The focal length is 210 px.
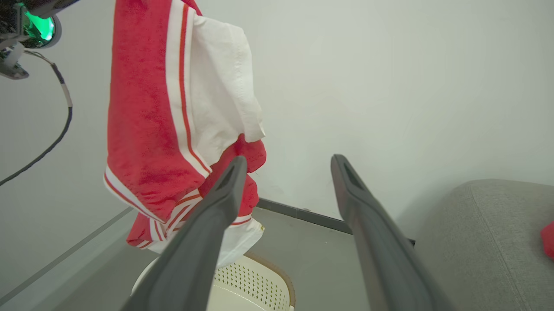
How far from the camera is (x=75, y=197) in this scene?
0.553m

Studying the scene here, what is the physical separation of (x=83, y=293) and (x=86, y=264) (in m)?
0.085

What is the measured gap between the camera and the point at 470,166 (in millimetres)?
451

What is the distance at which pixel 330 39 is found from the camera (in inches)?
17.58

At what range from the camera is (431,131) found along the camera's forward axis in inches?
17.78

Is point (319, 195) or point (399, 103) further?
point (319, 195)

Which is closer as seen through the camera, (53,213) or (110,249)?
(53,213)

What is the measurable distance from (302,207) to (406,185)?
314 mm

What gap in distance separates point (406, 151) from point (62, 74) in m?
0.828

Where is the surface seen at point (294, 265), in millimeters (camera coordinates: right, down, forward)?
(53, 320, 604)

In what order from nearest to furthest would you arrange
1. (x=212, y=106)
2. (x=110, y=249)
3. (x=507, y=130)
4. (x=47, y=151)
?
(x=212, y=106), (x=507, y=130), (x=47, y=151), (x=110, y=249)

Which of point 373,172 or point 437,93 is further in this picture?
point 373,172

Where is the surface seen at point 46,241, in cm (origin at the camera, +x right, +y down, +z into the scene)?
(-58.1, 22.4, 50.7)

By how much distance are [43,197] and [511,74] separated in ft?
3.350

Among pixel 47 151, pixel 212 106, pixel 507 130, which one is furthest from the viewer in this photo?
pixel 47 151

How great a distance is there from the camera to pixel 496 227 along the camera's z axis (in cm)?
30.0

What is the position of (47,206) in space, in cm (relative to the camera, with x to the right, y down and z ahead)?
(-56.6, 13.3, 50.1)

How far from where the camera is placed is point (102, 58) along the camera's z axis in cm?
55.3

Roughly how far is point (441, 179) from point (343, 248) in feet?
1.081

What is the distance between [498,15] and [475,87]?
12.0cm

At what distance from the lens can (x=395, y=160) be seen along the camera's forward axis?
1.679 feet

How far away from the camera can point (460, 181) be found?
0.472m

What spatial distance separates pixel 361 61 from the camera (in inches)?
17.45
